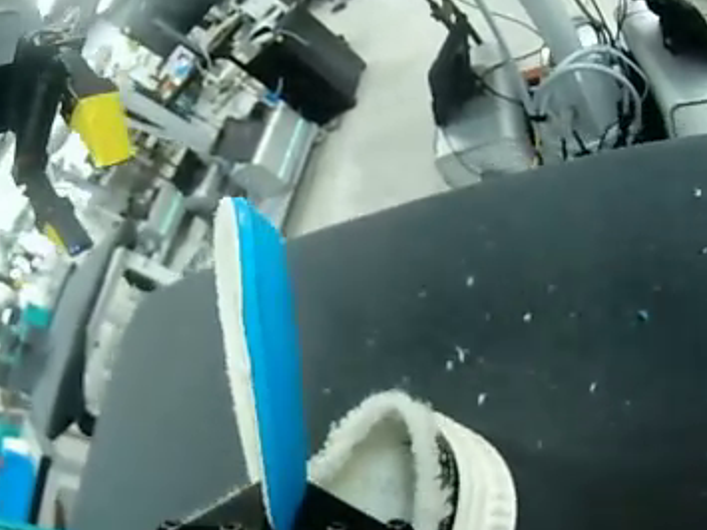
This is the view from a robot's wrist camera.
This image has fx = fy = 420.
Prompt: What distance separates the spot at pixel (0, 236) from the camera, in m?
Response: 1.473

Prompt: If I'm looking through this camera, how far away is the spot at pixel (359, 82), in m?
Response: 2.229

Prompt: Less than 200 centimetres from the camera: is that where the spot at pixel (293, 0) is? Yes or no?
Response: No.

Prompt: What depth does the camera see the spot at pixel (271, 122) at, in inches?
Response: 76.9

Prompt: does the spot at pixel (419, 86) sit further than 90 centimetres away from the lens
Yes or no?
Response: Yes.

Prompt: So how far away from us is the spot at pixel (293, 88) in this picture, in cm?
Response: 205.7

